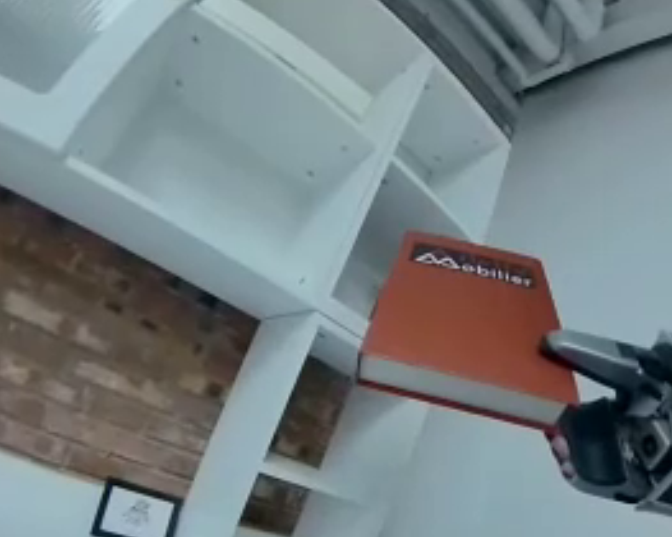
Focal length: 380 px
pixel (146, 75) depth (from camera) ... 62.3 cm
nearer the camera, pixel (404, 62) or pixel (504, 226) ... pixel (404, 62)
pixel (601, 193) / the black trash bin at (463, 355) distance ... not visible
